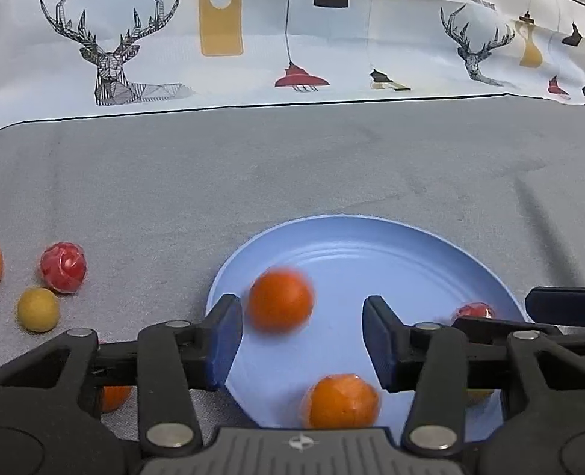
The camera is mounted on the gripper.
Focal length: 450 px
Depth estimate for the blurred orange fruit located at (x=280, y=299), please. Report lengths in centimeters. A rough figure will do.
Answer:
~25 centimeters.
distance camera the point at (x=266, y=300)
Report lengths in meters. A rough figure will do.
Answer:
~0.26 meters.
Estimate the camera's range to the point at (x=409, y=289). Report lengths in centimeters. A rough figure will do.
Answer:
~31 centimeters.
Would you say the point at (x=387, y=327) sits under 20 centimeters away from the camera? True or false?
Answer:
True.
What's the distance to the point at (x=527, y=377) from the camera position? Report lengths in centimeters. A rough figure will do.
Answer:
~8 centimeters.
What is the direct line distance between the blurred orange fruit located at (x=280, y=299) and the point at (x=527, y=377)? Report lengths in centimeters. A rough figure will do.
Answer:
~19 centimeters.
